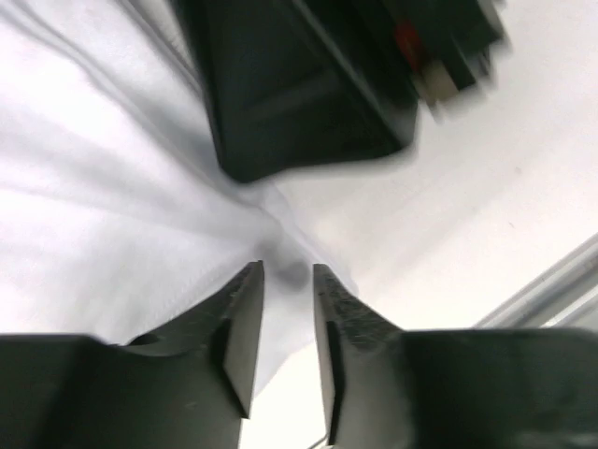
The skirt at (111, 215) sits 6.3in from the camera.
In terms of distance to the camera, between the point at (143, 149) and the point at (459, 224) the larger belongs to the point at (459, 224).
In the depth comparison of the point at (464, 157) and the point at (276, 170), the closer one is the point at (276, 170).
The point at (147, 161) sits 6.0in from the camera.
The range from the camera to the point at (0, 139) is 5.3in.
